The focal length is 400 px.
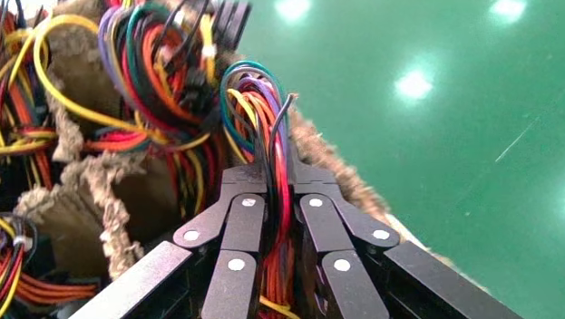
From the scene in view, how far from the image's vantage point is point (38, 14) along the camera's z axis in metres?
0.217

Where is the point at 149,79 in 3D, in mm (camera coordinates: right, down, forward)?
(-52, -31, 149)

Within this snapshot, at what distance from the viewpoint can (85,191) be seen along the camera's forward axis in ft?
0.639

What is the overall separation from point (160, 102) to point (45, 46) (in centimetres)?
11.3

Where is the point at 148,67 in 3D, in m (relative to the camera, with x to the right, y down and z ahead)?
(-0.052, -0.036, 0.148)

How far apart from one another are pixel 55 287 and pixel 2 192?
74 millimetres

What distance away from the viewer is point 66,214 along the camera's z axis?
19.7 centimetres

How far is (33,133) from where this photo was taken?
210mm

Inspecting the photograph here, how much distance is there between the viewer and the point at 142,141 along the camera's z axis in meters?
0.195

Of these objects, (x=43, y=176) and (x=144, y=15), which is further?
(x=43, y=176)

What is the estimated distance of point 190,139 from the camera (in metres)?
0.184

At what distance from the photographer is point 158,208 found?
22.5 centimetres

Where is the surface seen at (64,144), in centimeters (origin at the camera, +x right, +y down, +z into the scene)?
(-11.1, -0.8, 19.2)

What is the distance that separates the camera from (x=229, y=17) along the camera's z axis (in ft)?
0.609

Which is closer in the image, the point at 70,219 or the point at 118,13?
the point at 118,13

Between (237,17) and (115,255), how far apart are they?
0.397 ft

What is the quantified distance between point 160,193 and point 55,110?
0.074 metres

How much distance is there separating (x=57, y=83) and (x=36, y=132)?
3.3 centimetres

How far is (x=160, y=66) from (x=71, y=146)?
0.073 meters

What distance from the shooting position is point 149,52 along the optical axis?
150mm

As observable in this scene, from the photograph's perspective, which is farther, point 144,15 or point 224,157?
point 224,157
